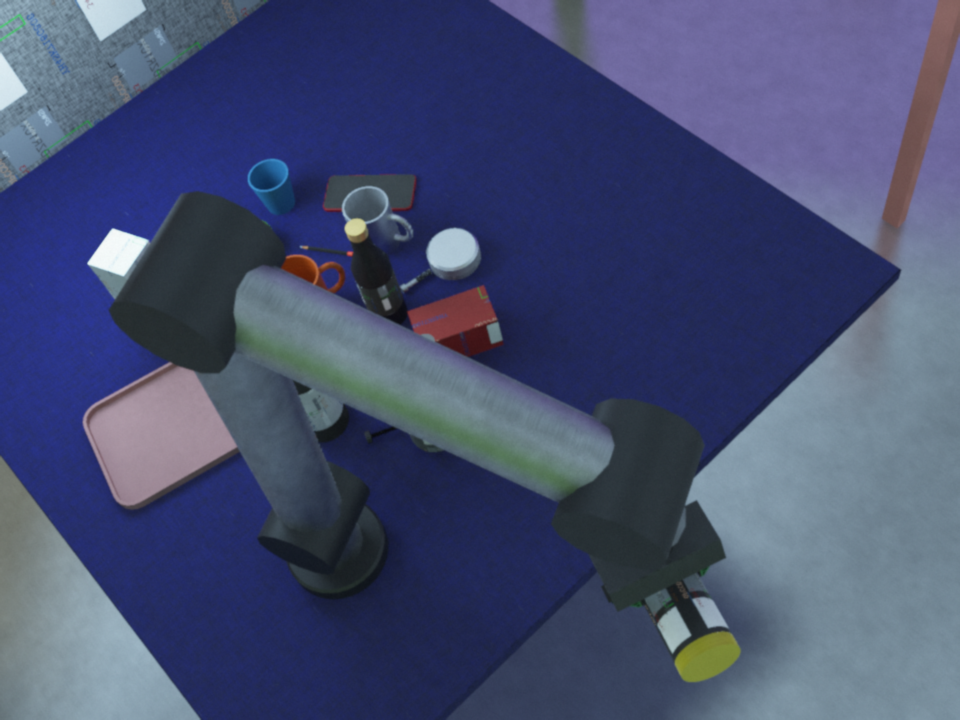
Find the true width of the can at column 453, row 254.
0.3 ft.

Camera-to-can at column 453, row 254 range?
5.9 ft.

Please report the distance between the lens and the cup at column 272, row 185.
6.4 ft.

